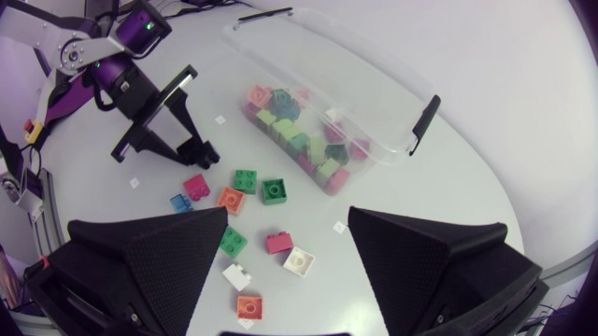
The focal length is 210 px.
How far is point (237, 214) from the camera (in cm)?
28.3
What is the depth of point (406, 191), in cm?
34.9
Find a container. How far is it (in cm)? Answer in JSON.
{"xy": [339, 116], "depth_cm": 18.0}
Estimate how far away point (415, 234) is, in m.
0.059
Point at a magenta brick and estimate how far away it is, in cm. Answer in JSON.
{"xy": [278, 243], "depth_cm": 25.2}
